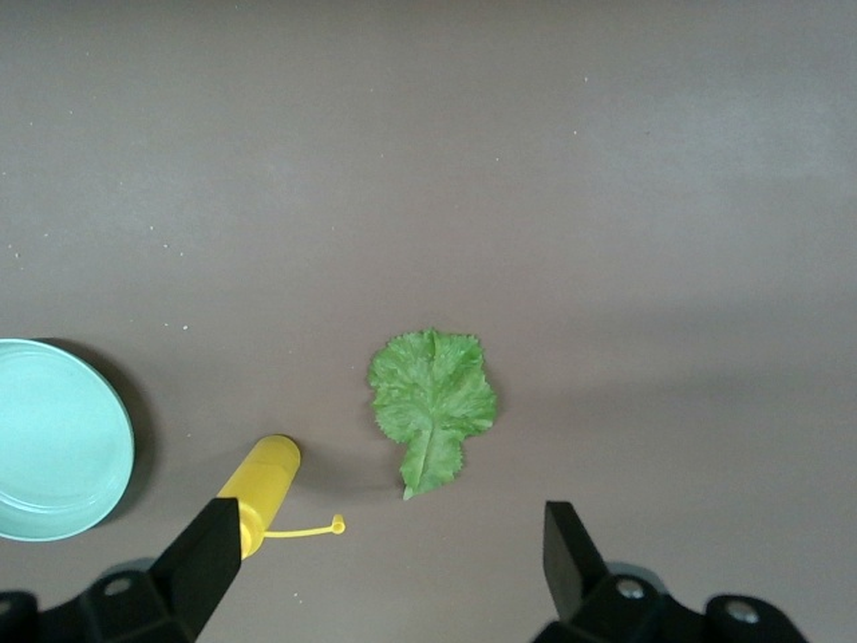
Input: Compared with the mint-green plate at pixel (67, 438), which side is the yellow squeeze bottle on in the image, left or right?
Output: Right.
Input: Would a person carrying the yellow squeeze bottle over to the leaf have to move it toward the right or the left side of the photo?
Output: Right.
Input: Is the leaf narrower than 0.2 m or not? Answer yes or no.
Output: Yes.
